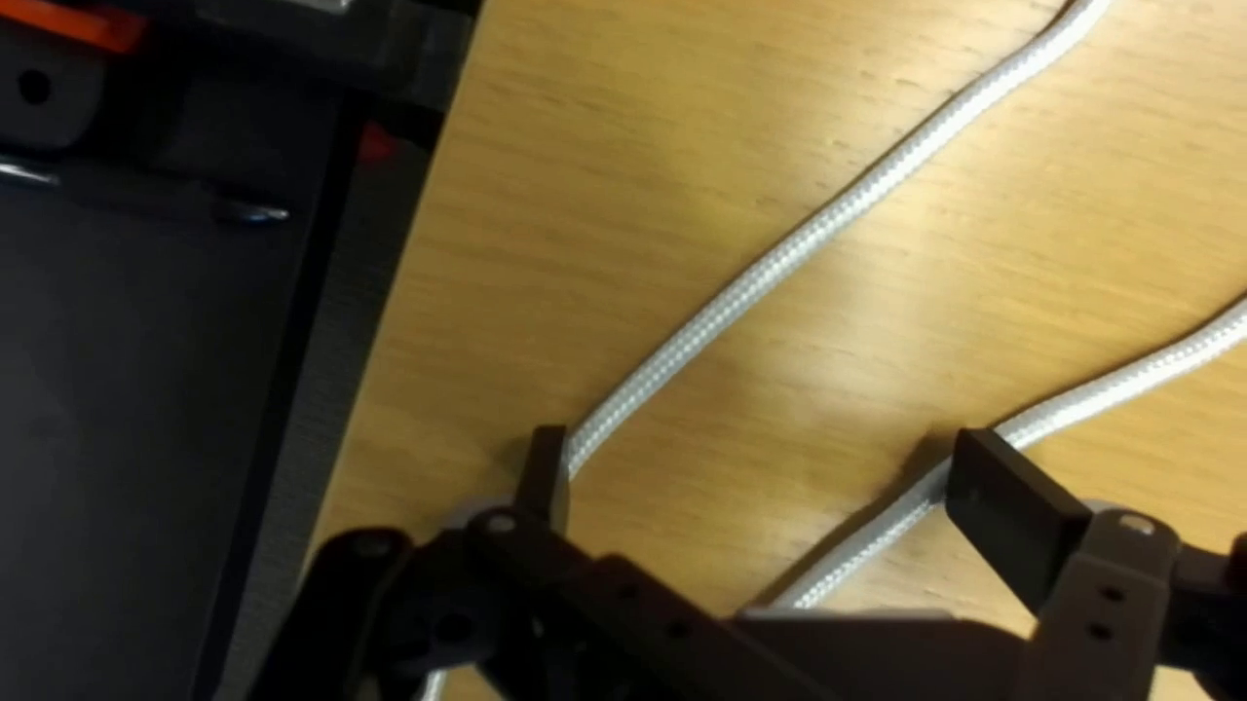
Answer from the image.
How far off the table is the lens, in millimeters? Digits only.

156

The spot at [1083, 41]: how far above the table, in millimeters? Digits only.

0

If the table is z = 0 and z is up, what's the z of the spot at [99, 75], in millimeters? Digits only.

16

